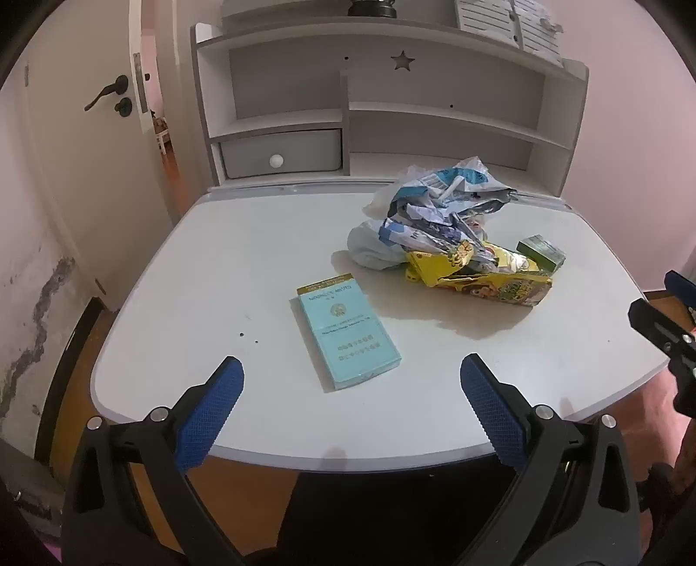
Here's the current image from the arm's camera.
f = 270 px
What is the distance between the camera and point <417, 251>?
0.232 m
What's the camera's distance to point <349, 198>?
0.398 m
What distance separates point <261, 180> from point <417, 251>?
0.358 m
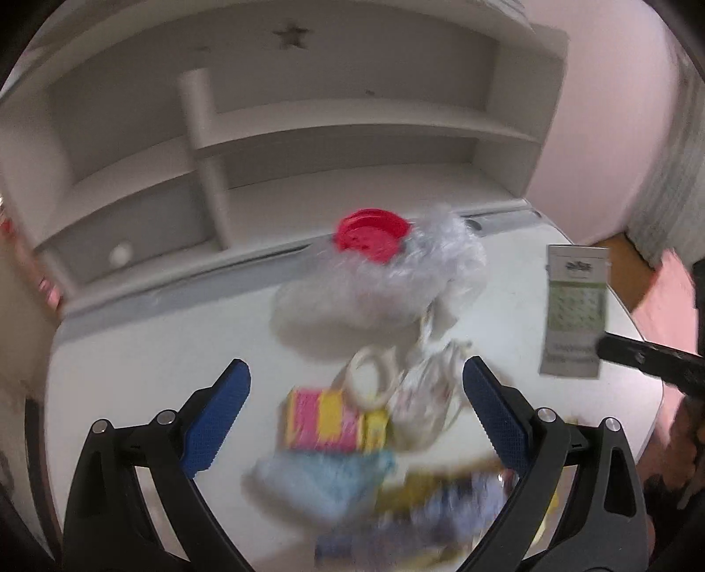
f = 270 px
What is the distance between the camera and point <291, 172>?
0.395 m
What's the camera's distance to point <348, 262>?
0.199 m
What distance separates point <348, 262> from point <386, 223>?
0.123 m
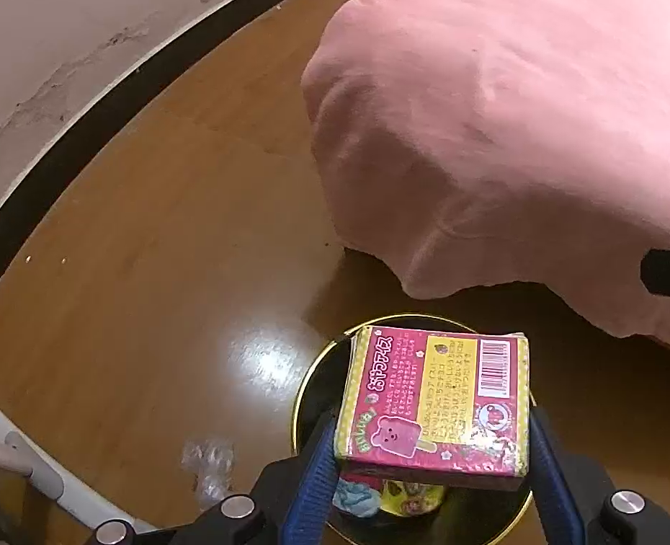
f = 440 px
What is the distance between the camera and point <307, 264>?
0.719 m
What's the camera's distance to point <465, 416>?
0.105 m
What distance separates point <80, 465> from point <307, 264>?
0.482 m
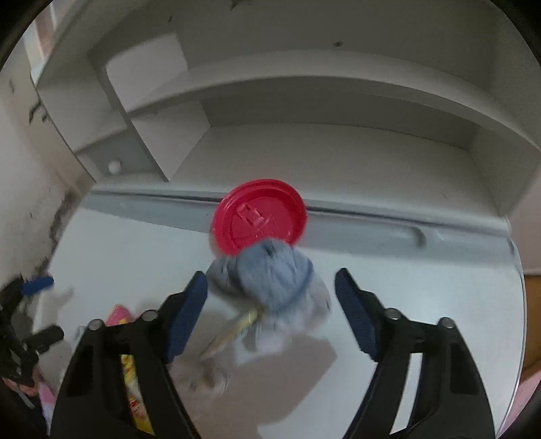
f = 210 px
What is the distance between the camera and point <239, 201>?
0.211 m
What's the camera's distance to point <322, 386>?
0.118 m
What distance separates point <340, 221> from point <428, 292>?
0.112 m
